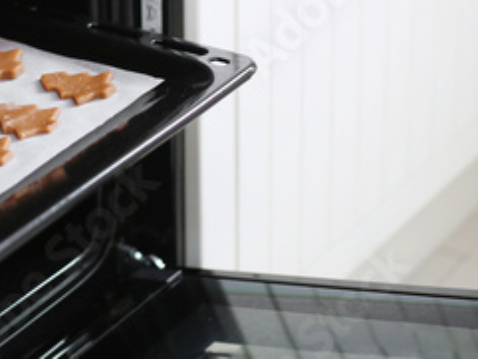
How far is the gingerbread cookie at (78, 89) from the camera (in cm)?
189.6
